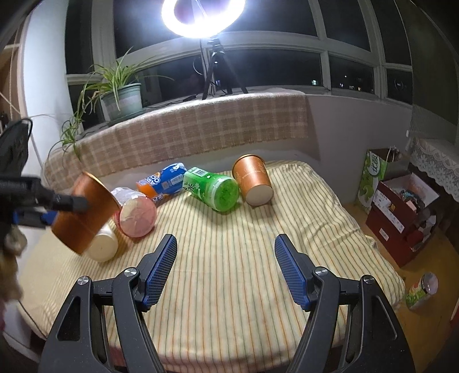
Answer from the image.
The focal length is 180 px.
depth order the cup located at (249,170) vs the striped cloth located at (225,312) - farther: The cup
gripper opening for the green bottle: 5.7 cm
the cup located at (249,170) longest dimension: 10.2 cm
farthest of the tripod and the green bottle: The tripod
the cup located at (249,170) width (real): 5.4 cm
